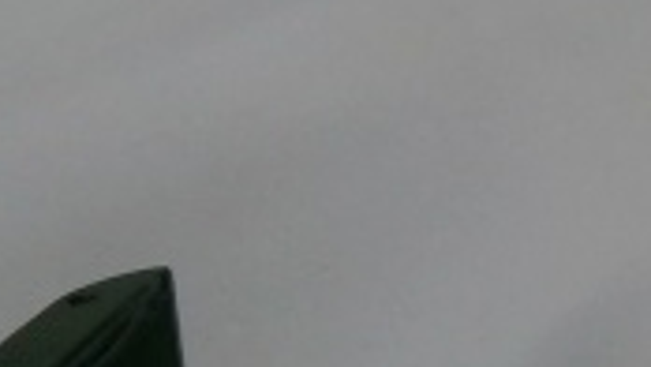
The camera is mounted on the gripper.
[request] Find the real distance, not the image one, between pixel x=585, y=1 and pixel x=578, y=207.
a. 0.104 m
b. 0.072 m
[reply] b.
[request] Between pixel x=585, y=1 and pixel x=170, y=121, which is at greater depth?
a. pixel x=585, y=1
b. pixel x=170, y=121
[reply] a.
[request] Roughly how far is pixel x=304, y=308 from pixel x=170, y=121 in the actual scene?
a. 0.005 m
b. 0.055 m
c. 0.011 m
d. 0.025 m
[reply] b.
